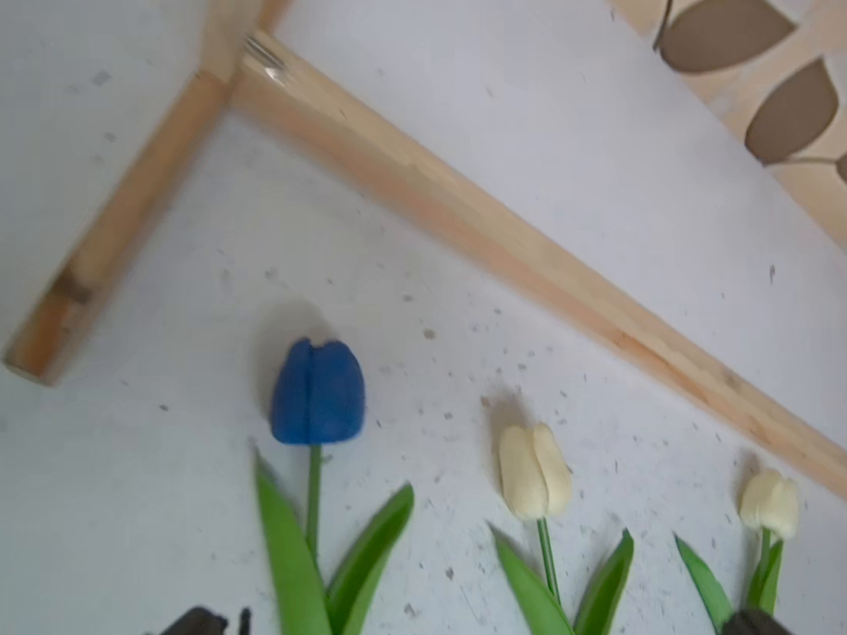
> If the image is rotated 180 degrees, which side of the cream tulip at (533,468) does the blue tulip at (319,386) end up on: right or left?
right
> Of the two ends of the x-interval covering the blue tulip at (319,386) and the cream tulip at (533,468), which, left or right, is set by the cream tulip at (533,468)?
right
